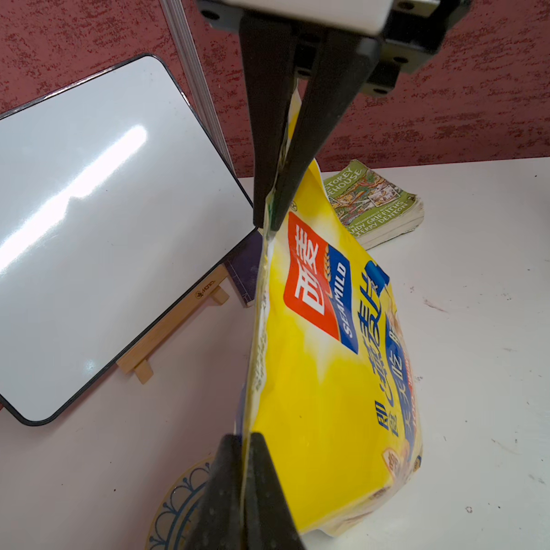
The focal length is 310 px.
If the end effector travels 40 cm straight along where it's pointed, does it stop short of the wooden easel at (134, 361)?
nope
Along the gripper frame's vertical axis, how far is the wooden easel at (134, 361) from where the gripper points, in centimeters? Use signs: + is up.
-18.4
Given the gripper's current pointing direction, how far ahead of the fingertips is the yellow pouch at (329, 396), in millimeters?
46
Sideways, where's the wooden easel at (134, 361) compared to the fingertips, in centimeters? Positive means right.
-13.8
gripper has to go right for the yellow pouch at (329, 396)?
yep
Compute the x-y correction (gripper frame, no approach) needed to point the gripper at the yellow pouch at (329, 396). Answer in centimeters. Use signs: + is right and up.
(4.2, -3.0)
